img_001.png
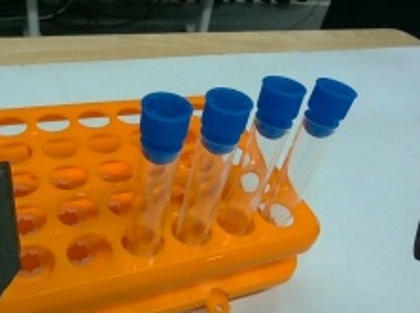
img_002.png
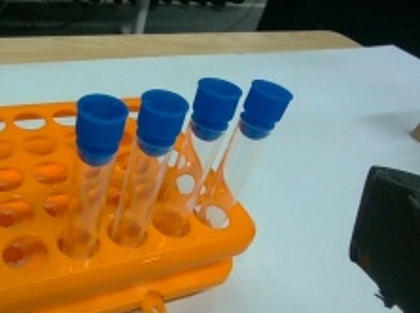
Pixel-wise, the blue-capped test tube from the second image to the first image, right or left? right
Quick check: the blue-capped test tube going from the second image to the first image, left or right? right
